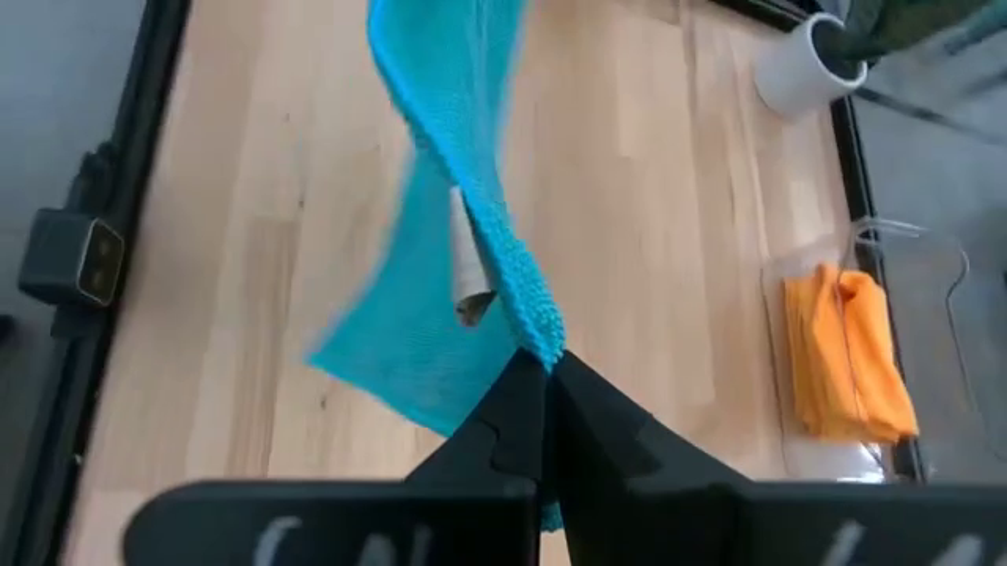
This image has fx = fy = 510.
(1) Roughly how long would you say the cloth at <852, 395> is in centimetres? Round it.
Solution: approx. 17 cm
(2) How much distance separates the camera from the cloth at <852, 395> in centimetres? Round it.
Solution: approx. 44 cm
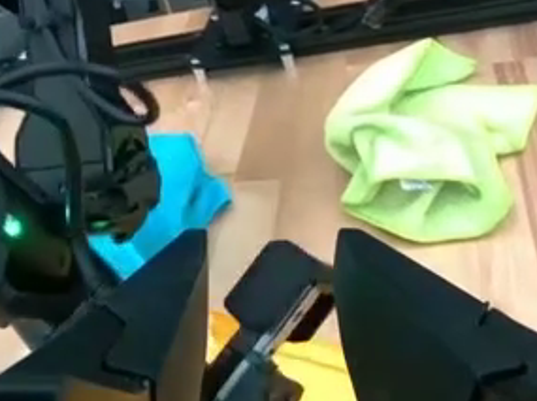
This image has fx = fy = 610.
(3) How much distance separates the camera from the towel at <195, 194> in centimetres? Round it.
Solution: approx. 53 cm
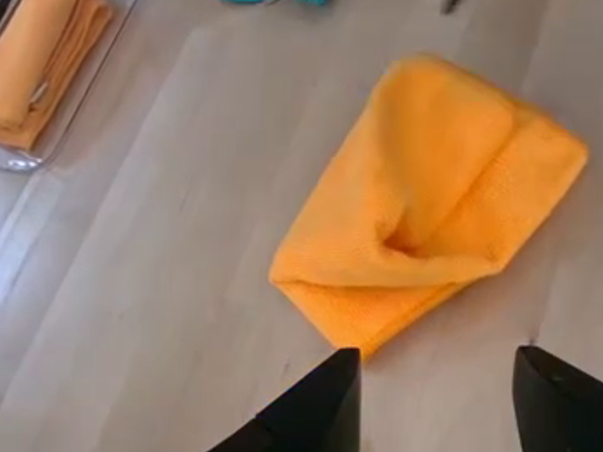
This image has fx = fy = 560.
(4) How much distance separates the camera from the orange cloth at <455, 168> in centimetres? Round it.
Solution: approx. 30 cm
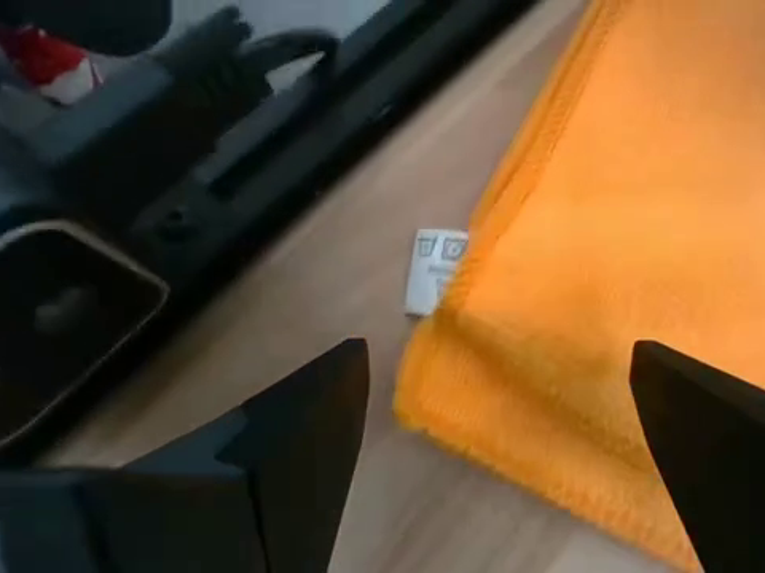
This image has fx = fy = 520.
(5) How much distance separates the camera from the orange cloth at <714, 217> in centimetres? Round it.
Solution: approx. 14 cm
